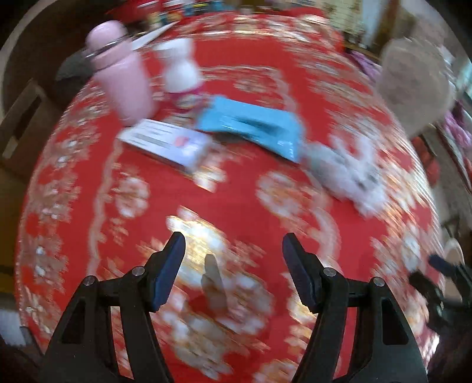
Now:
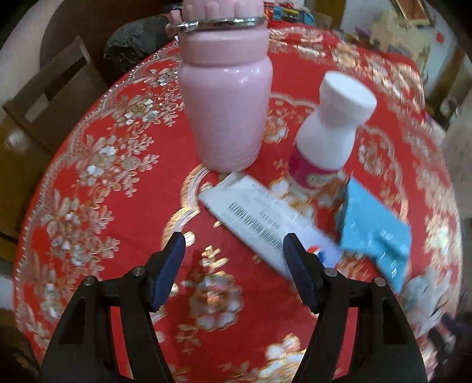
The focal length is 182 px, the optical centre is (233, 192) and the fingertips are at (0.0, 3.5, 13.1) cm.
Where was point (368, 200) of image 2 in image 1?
[234, 103]
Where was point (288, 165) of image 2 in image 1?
[174, 107]
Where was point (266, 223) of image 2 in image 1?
[154, 136]
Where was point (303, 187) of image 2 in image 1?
[184, 113]
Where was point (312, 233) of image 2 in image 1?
[182, 131]
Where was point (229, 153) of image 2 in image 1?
[132, 110]
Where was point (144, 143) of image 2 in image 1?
[92, 130]
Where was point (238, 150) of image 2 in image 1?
[137, 107]
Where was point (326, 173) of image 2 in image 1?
[184, 95]
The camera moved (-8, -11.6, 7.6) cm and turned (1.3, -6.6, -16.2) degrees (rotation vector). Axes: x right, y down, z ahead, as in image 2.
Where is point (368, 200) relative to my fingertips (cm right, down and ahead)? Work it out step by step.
In image 1: (234, 103)
Lens distortion: too large to triangulate
Depth ≈ 15.2 cm
Right of the camera ≈ 14.2 cm
Down from the camera ≈ 0.8 cm
Offset = (right, down, depth) - fingertips = (14.2, 0.8, 15.2) - (0.0, 3.5, 13.1) = (14.2, -2.7, 2.1) cm
Between the fingers? no
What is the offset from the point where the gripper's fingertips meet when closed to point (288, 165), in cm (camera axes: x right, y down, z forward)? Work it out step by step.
In image 1: (174, 107)
Lens distortion: too large to triangulate
Depth ≈ 17.8 cm
Right of the camera ≈ 5.6 cm
Down from the camera ≈ -2.8 cm
Offset = (right, down, depth) - fingertips = (5.6, -2.8, 17.8) - (0.0, 3.5, 13.1) = (5.6, -6.3, 4.7) cm
Between the fingers? no
